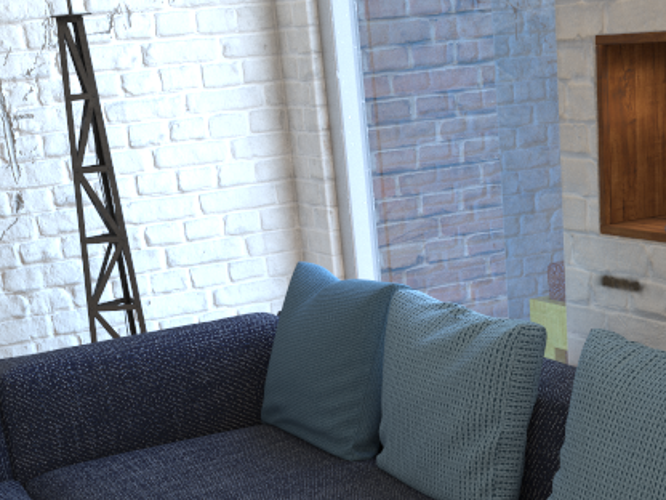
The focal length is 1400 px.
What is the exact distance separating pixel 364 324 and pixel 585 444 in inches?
38.2

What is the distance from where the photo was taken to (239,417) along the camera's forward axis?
3.64 metres

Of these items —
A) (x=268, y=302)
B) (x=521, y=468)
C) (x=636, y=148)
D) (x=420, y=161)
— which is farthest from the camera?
(x=268, y=302)

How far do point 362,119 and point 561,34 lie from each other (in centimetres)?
153

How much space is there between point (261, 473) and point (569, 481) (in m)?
1.00

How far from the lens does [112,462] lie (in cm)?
335

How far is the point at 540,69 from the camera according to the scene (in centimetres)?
357

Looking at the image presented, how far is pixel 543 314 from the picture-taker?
12.1 ft

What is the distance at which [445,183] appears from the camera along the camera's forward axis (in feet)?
13.3

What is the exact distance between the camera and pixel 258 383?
3.65 meters

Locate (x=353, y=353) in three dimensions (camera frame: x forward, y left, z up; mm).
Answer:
(3195, -43, -225)

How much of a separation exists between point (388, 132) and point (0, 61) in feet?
3.68

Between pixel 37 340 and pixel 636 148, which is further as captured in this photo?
pixel 37 340

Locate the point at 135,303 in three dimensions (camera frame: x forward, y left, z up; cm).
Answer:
(412, 56, -16)

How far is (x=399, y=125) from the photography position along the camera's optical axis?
4.26 metres

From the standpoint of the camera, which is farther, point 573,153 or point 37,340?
point 37,340

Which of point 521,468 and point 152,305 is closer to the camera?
point 521,468

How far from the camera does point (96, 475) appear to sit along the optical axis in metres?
3.26

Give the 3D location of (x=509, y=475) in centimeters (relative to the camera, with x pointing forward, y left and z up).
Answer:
(268, -34, -42)

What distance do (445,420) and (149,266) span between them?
6.59ft

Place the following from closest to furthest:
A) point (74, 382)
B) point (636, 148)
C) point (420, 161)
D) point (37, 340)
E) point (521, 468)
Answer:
point (521, 468)
point (636, 148)
point (74, 382)
point (420, 161)
point (37, 340)

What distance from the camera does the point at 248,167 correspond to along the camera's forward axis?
470 centimetres

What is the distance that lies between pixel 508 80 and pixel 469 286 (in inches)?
23.2
